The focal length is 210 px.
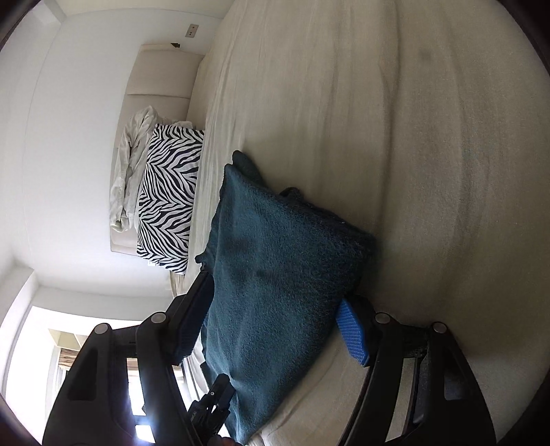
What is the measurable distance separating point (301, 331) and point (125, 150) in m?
0.966

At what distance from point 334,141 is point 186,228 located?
27.06 inches

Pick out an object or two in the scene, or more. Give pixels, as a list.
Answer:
- window (69, 343)

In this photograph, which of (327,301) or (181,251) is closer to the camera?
(327,301)

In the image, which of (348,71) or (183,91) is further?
(183,91)

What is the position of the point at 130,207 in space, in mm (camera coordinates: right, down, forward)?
(-656, -80, 838)

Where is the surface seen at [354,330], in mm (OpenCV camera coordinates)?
(36, 46, 80)

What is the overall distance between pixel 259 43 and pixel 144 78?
1703 millimetres

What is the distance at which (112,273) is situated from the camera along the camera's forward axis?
5.644ft

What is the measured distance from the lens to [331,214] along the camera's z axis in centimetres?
12.7

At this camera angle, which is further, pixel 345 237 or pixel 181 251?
pixel 181 251

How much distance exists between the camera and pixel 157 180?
2.225 ft

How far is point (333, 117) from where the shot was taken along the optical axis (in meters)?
0.124

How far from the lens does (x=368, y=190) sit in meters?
0.102

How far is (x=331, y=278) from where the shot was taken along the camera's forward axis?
0.372 ft

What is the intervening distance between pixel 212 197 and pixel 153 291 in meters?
2.106

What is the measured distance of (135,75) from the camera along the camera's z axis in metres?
1.203

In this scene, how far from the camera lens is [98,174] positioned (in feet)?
4.516
